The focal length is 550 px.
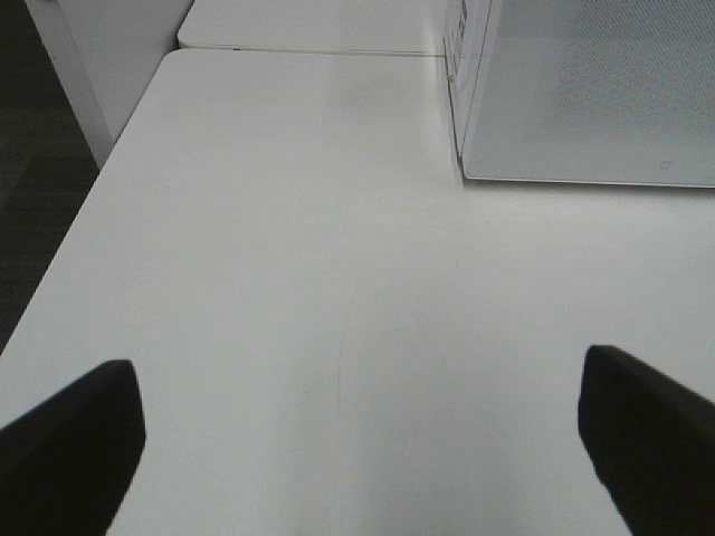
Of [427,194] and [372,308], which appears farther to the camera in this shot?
[427,194]

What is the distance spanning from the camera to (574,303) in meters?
0.44

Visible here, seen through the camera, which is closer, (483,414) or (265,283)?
(483,414)

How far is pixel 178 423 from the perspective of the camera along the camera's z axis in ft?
1.21

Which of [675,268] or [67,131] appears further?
[67,131]

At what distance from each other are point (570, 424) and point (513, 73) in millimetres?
260

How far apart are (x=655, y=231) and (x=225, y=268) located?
1.227ft

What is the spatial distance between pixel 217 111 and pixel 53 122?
1.42 m

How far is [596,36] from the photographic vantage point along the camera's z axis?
410 mm

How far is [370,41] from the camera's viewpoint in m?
0.72

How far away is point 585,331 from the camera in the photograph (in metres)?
0.42

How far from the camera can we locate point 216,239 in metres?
0.48

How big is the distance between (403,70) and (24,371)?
50.2 cm

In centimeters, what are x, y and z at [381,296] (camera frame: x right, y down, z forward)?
(2.1, 4.2, 44.0)

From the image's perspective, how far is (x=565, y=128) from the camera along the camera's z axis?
1.550 feet

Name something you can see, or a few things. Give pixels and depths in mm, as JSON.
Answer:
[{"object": "microwave", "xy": [593, 101], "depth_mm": 451}]

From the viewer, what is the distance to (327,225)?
494mm

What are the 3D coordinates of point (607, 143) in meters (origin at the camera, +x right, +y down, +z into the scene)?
(0.218, -0.087, 0.482)
